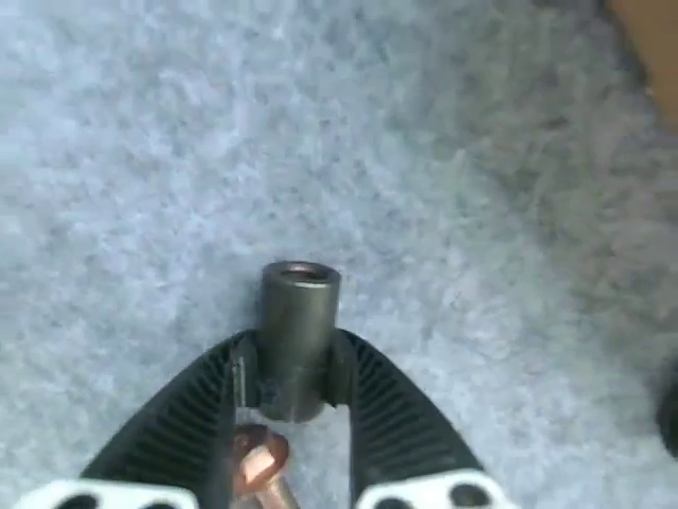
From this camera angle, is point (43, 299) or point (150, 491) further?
point (43, 299)

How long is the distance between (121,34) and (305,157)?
0.056m

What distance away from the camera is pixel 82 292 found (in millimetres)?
137

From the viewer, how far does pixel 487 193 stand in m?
0.131

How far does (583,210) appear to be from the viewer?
13.1cm

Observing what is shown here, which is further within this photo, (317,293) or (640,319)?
(640,319)

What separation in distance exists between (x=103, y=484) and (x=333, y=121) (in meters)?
0.094

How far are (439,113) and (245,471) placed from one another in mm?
110

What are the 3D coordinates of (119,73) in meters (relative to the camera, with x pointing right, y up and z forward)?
(-0.055, 0.045, 0.125)

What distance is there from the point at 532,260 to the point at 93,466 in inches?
4.49

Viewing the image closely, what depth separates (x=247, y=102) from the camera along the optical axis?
12.6cm

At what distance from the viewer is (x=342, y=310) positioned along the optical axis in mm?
138

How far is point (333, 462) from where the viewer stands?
0.147m

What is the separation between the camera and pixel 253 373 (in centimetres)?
11.5

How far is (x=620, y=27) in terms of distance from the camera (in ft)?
0.399

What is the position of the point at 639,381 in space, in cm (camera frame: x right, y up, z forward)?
(9.0, -3.9, 14.1)

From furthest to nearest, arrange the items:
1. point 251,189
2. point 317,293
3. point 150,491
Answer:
point 251,189, point 317,293, point 150,491

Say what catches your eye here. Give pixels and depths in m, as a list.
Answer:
- dark sleeve [299,308]: 0.109 m
- copper bolt [259,466]: 0.135 m
